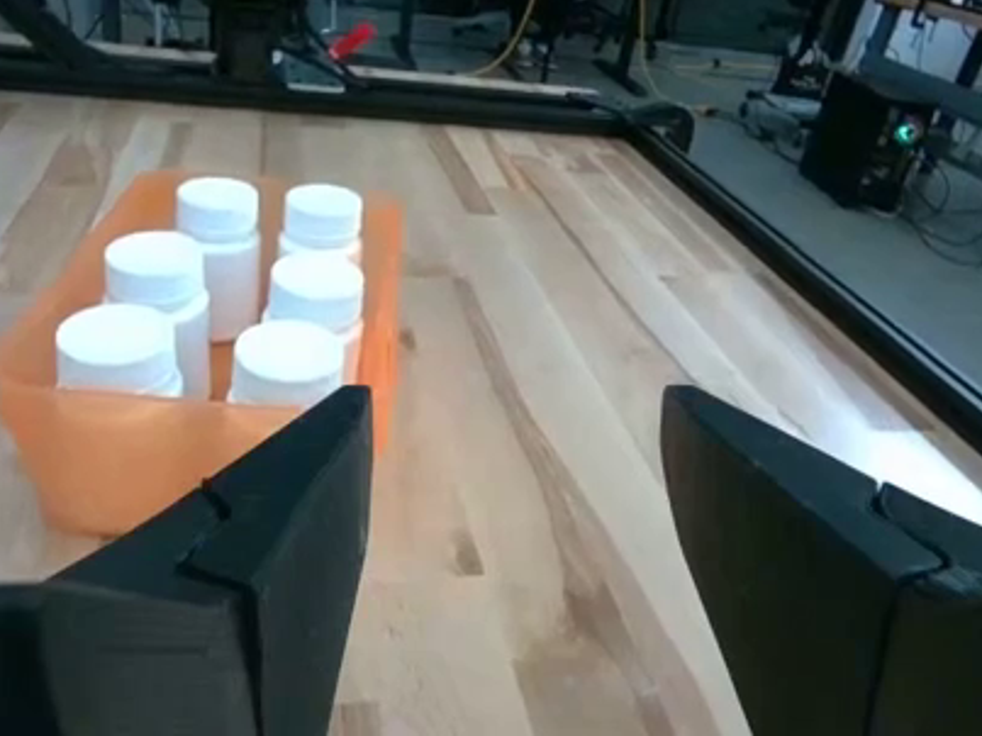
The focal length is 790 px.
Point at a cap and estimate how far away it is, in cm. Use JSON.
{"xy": [218, 201], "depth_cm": 33.9}
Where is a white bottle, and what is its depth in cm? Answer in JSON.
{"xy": [154, 274], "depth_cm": 28.3}
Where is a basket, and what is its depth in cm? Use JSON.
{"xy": [120, 452], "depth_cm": 23.8}
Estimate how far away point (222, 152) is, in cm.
60.1
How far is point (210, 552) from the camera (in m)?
0.06
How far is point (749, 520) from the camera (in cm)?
8.3
